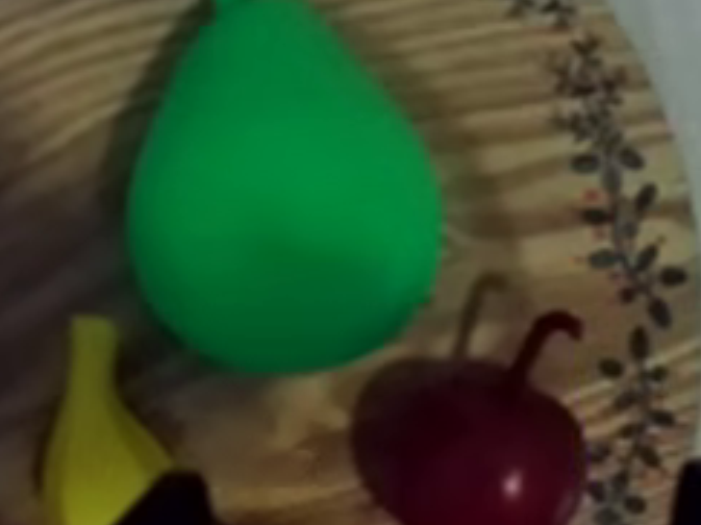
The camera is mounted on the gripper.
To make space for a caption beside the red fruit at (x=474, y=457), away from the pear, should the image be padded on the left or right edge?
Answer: right
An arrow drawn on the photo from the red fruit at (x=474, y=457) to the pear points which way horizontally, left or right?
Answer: left
